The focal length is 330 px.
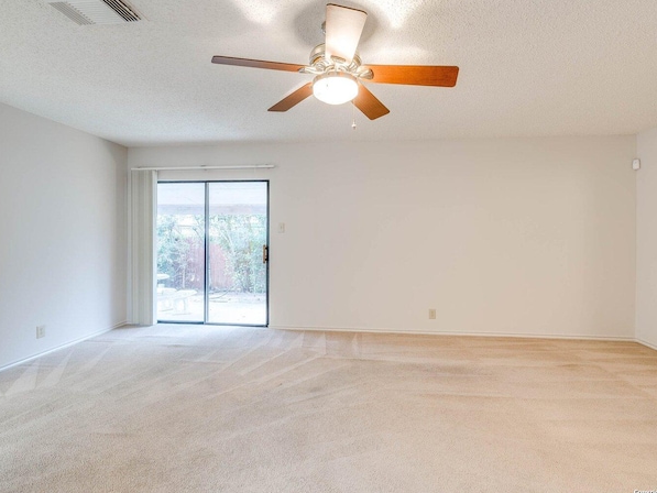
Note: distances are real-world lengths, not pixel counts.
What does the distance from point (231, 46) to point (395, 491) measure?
2.69m

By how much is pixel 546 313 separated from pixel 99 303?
18.3ft

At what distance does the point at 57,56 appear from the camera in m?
2.20

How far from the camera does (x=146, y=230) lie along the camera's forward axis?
4.54 m

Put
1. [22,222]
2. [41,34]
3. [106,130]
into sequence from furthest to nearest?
[106,130]
[22,222]
[41,34]

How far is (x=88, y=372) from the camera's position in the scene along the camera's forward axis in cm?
304

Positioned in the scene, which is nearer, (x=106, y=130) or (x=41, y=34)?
(x=41, y=34)

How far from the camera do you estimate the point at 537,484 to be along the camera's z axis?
5.53 ft

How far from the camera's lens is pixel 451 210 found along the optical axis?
13.5 feet

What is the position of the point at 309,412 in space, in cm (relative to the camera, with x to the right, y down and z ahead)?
(-13, 118, 237)

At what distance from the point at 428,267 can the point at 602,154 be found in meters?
2.45

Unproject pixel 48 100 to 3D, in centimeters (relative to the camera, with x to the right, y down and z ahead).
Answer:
(-250, -131, 295)

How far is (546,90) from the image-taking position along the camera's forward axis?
8.58 ft

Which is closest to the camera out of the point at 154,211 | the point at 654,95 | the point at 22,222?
the point at 654,95

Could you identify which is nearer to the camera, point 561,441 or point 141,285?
point 561,441

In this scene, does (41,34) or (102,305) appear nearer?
(41,34)

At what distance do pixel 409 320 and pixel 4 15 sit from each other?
4314 millimetres

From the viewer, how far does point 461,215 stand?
4103mm

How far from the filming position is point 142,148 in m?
4.56

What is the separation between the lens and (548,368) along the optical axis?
10.2 feet

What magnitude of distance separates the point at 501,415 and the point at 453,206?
2.51 metres

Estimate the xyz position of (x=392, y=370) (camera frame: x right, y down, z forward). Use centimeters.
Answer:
(60, 116, 309)

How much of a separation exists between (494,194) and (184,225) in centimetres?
418
